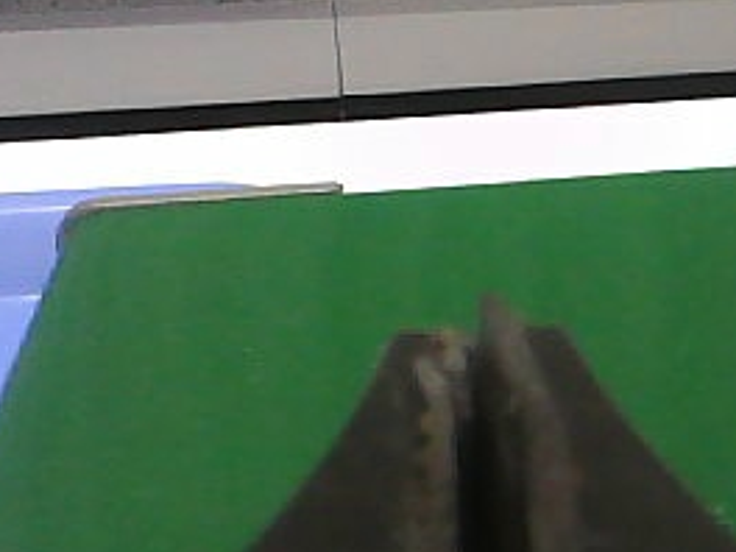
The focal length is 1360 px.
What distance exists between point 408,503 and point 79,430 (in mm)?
234

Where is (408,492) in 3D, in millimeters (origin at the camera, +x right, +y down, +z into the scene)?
(3, 13, 88)

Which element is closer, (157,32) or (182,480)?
(182,480)

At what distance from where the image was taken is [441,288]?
343 millimetres

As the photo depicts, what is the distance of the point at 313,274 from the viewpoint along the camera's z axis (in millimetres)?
353

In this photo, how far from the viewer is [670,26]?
55.9 cm

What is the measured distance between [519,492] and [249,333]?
0.802ft

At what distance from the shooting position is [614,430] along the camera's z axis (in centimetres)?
9.4

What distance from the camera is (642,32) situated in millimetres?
560

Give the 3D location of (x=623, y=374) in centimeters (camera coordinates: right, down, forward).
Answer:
(5.7, 2.2, 30.6)

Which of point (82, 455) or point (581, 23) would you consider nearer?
point (82, 455)

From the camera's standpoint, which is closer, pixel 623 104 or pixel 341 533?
pixel 341 533

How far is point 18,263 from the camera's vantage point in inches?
18.58

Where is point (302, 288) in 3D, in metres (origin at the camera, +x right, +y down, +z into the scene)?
(-0.016, 0.003, 0.349)

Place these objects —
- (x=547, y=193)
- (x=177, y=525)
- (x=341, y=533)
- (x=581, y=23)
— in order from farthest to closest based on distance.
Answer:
(x=581, y=23), (x=547, y=193), (x=177, y=525), (x=341, y=533)

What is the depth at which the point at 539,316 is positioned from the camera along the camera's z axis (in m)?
0.329

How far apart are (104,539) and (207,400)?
44 millimetres

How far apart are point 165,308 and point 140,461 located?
5.6cm

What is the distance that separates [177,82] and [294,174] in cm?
7.7

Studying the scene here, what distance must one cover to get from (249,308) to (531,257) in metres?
0.072

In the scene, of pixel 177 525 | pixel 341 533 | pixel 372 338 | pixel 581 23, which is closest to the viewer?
pixel 341 533

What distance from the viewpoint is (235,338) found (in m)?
0.334

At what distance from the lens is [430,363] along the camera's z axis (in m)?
0.108
